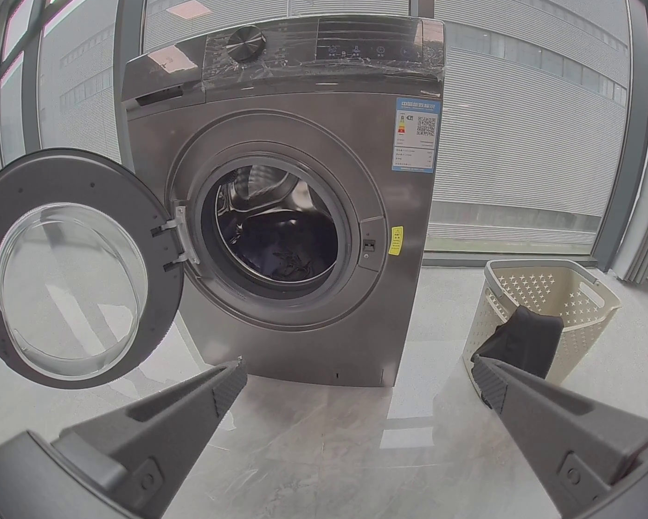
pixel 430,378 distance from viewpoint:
65.6 centimetres
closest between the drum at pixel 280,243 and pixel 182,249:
pixel 182,249
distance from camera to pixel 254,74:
29.9 centimetres
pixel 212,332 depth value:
62.3 centimetres
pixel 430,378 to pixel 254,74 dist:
85.2 centimetres
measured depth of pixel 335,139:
34.0 centimetres
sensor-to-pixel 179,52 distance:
29.4 centimetres
